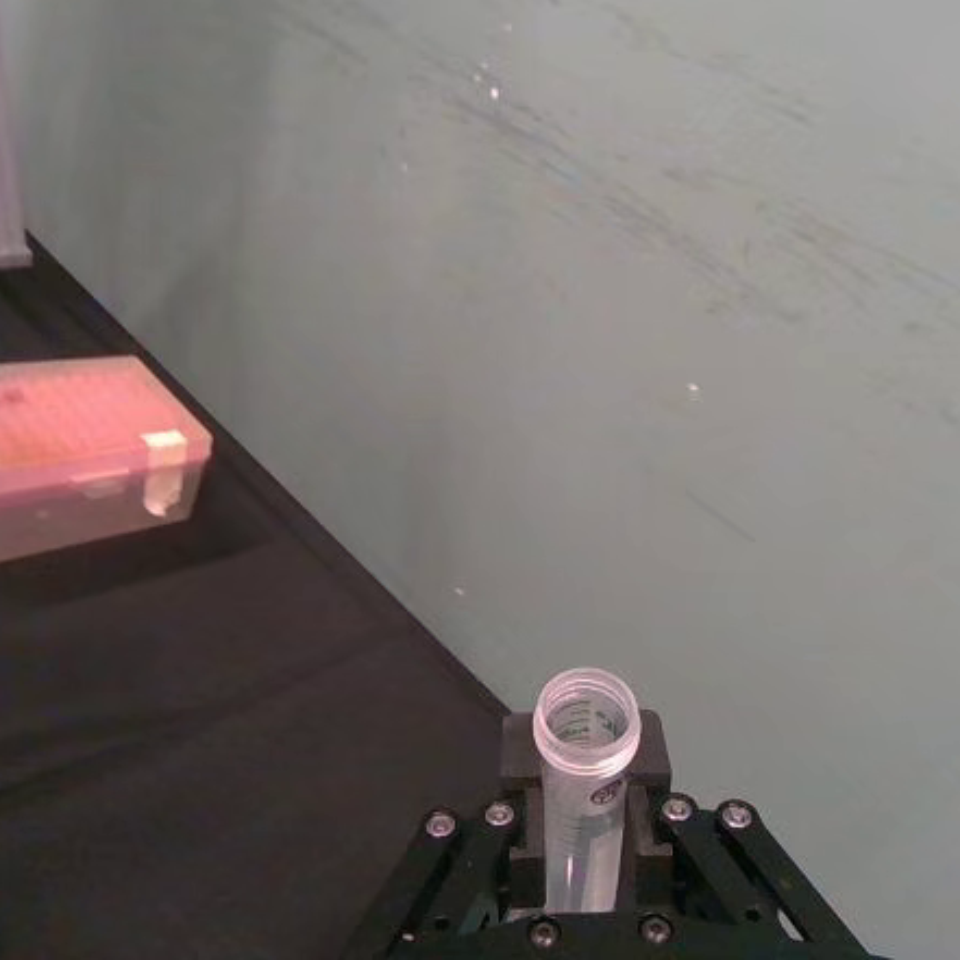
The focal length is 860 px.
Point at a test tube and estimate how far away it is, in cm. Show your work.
Pixel: (586, 730)
Endpoints: (543, 790), (625, 790)
Size in the image = 625 - 543 = 82 px
Physical size: about 1.4 cm
Distance = focal length * physical size / size in the image = 860 * 1.4 / 82 = 14.7 cm
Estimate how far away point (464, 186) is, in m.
0.838
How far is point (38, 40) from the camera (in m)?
1.288
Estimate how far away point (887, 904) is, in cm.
70.8
